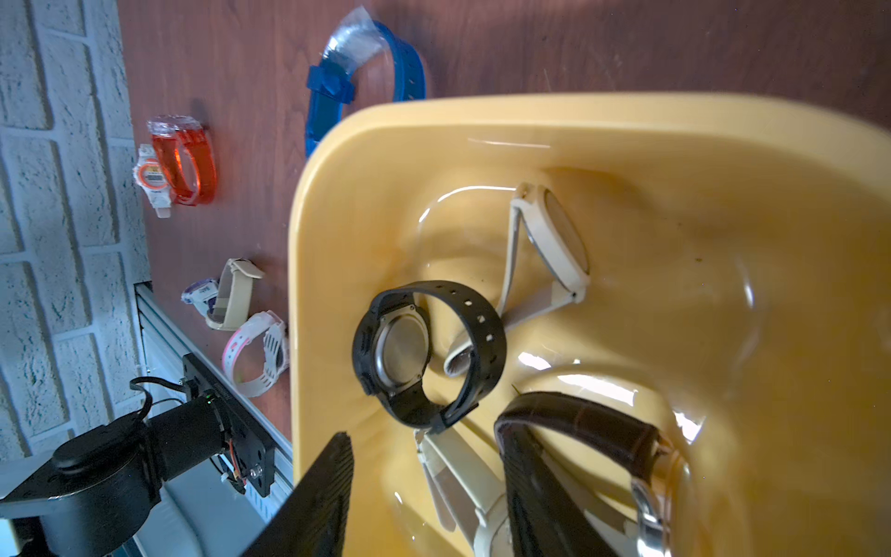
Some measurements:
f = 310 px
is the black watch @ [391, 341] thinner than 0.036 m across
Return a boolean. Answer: False
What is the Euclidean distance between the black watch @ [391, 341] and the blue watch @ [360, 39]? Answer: 0.134 m
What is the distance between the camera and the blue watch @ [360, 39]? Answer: 0.150 m
